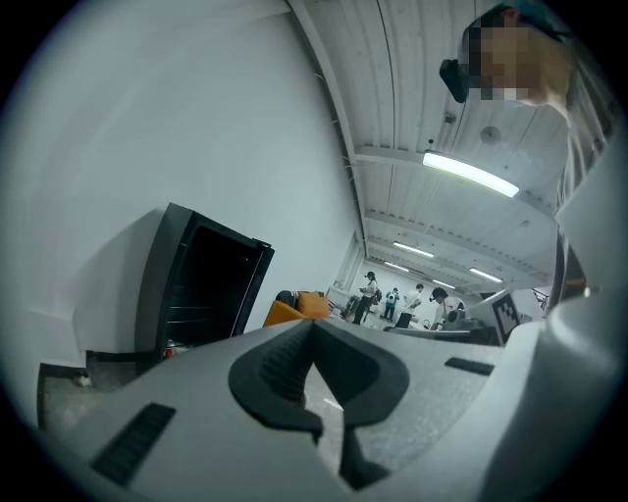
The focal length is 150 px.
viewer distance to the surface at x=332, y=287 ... 10.3ft
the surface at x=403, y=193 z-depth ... 7.6ft
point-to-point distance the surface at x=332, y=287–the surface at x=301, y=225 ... 6.4ft
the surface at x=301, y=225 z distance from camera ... 5.3ft
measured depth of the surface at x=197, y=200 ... 2.2ft
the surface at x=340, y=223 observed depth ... 8.4ft
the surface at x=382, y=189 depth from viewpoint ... 8.3ft
